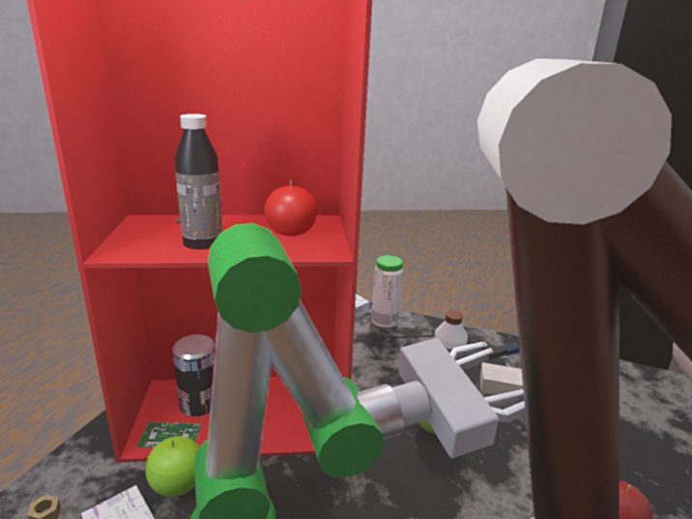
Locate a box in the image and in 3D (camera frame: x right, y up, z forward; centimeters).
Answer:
(500, 379), at (27.8, -21.6, 88.7)

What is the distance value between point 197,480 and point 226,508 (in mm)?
53

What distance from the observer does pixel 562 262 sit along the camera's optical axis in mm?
314

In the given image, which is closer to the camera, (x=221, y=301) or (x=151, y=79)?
(x=221, y=301)

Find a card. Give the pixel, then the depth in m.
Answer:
[165, 431], 0.762 m

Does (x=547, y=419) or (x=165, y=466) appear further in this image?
(x=165, y=466)

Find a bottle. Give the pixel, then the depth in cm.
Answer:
(198, 185), 59.8 cm

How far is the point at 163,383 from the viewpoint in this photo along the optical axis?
0.869 meters

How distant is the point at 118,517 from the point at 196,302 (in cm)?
33.2

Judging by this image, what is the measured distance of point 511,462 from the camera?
2.462ft

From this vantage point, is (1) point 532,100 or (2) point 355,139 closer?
(1) point 532,100

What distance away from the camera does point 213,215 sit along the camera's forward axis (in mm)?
624

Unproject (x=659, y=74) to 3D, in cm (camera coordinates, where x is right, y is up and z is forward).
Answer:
(75.6, 44.6, 118.5)

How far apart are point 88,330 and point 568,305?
2249 millimetres

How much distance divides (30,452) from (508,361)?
1.468 metres

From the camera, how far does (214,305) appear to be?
82.6cm

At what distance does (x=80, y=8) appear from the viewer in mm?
573

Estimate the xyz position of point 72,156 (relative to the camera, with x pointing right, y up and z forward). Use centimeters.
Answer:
(-31.7, 12.0, 55.0)

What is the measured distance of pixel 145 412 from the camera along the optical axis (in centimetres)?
80.0

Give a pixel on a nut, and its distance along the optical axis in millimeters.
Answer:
(46, 515), 611 millimeters

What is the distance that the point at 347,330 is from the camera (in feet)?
2.251
